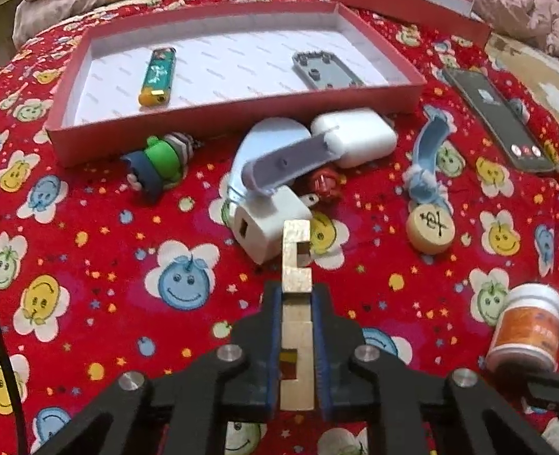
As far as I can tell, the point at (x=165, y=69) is 224 mm from the camera.
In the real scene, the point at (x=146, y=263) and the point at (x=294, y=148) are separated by 100 mm, point to point.
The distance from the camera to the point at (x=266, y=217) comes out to 146 mm.
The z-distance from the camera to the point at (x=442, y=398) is 65 mm.
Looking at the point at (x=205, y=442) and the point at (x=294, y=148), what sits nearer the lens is the point at (x=205, y=442).
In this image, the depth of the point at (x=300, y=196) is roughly 173 mm.
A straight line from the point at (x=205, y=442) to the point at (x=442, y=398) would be 58 mm long.
